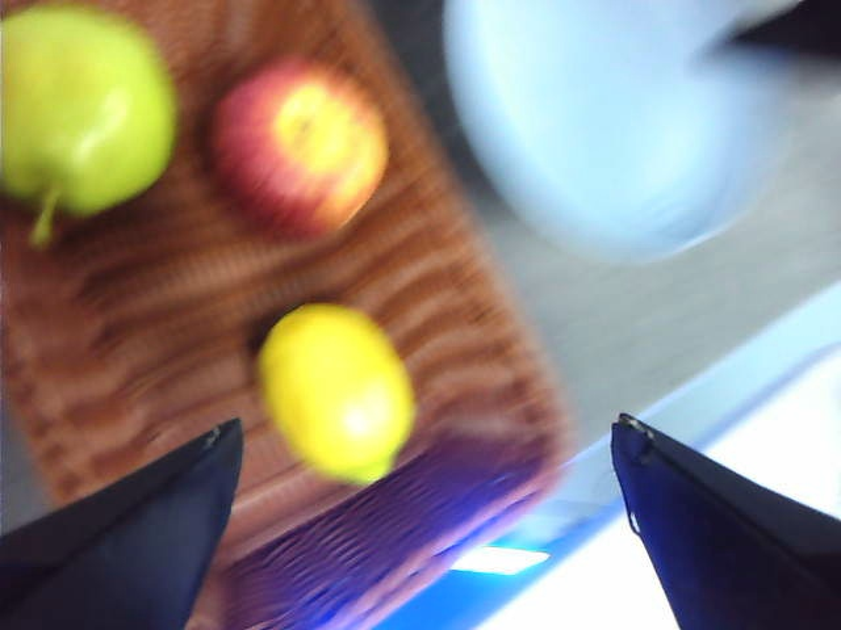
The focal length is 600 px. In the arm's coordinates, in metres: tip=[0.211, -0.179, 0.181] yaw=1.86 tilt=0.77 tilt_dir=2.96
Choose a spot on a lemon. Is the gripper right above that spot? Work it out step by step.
Lemon: pixel (335, 391)
Spot straight below the gripper: (313, 468)
Error right in the image ≈ 0.004 m
Error up in the image ≈ 0.027 m
Image right, in the arm's axes = (cos(yaw), sin(yaw)) = (cos(1.86), sin(1.86)) = (-0.285, 0.958)
Image up, in the arm's axes = (-sin(yaw), cos(yaw)) = (-0.958, -0.285)
Move = error right * image right + error up * image up = 0.004 * (-0.285, 0.958) + 0.027 * (-0.958, -0.285) = (-0.027, -0.004) m
Goal = tip + move = (0.211, -0.179) + (-0.027, -0.004) = (0.184, -0.183) m
Distance to move = sqrt((-0.027)^2 + (-0.004)^2) = 0.027 m
Lined up (within 0.02 m)? 0.027 >= 0.02, so no
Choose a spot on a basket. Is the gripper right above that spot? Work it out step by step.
Basket: pixel (434, 330)
Spot straight below the gripper: (313, 468)
Error right in the image ≈ 0.066 m
Error up in the image ≈ 0.071 m
Image right, in the arm's axes = (cos(yaw), sin(yaw)) = (cos(1.86), sin(1.86)) = (-0.285, 0.958)
Image up, in the arm's axes = (-sin(yaw), cos(yaw)) = (-0.958, -0.285)
Move = error right * image right + error up * image up = 0.066 * (-0.285, 0.958) + 0.071 * (-0.958, -0.285) = (-0.087, 0.043) m
Goal = tip + move = (0.211, -0.179) + (-0.087, 0.043) = (0.124, -0.136) m
Distance to move = sqrt((-0.087)^2 + 0.043^2) = 0.097 m
Lined up (within 0.02 m)? 0.097 >= 0.02, so no
